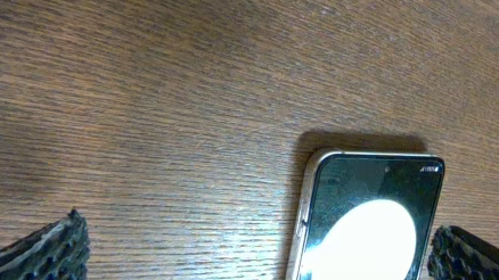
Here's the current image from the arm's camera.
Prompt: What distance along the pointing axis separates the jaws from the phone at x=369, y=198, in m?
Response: 0.053

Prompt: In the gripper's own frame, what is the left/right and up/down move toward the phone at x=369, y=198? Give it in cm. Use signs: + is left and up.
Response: -4.4, -2.9

